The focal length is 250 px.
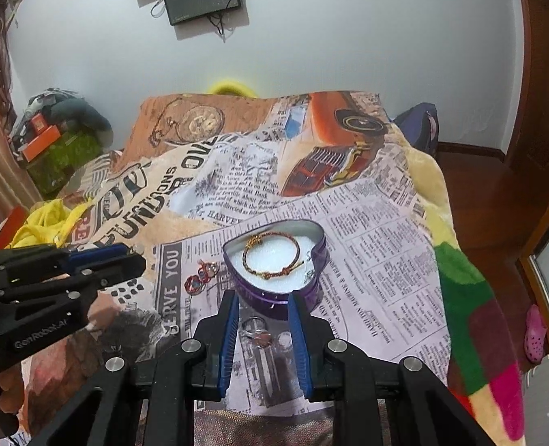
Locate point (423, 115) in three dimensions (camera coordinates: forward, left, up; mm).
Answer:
(1107, -822, 598)

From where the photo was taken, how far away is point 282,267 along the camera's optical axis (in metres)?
0.226

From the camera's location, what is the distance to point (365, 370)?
2.49 inches

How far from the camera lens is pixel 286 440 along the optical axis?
119 mm

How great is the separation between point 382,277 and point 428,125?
1289mm

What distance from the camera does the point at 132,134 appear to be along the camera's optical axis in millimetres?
649

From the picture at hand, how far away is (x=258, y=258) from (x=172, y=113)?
57.6cm

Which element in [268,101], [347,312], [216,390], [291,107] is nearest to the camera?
[216,390]

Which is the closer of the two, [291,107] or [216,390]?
[216,390]

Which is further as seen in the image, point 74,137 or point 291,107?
point 74,137

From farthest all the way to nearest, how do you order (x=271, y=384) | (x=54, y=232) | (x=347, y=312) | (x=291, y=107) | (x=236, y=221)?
1. (x=291, y=107)
2. (x=54, y=232)
3. (x=236, y=221)
4. (x=347, y=312)
5. (x=271, y=384)

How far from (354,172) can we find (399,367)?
35.3cm

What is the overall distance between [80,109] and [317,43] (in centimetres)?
150.1

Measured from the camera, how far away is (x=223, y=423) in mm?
130

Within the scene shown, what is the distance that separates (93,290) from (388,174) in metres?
0.405

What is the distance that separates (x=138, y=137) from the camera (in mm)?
624

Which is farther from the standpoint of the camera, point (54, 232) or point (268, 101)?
point (268, 101)

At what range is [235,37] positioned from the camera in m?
1.084

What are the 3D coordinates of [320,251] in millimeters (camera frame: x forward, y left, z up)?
(228, -43, -26)

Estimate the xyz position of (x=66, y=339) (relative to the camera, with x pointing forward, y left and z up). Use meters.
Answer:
(0.166, 0.210, -0.115)

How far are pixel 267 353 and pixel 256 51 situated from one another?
4.682 feet

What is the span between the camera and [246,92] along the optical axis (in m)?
1.317

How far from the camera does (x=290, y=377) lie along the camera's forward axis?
0.158 meters
